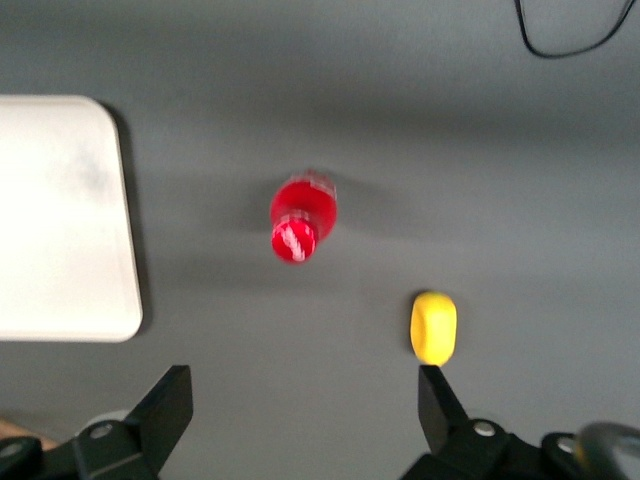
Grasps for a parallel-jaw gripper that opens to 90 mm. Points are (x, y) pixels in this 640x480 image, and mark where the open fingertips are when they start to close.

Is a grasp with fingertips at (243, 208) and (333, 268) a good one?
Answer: Yes

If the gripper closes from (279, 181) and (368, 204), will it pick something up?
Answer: No

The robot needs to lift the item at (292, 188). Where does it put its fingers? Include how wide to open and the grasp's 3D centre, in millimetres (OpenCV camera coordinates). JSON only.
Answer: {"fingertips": [[265, 205], [337, 231]], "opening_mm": 50, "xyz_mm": [-15, -14, 250]}

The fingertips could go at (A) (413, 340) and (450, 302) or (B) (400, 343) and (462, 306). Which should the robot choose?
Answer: B

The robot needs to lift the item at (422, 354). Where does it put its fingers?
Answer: [[404, 321], [458, 322]]

